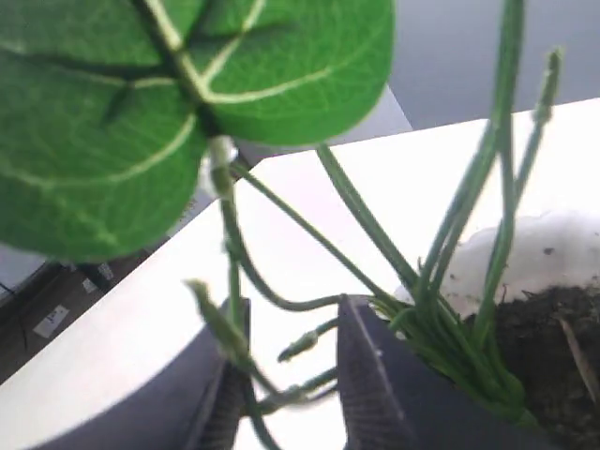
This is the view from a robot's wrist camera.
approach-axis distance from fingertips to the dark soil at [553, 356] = 36 mm
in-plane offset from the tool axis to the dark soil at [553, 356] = Right: 92 mm / down: 37 mm
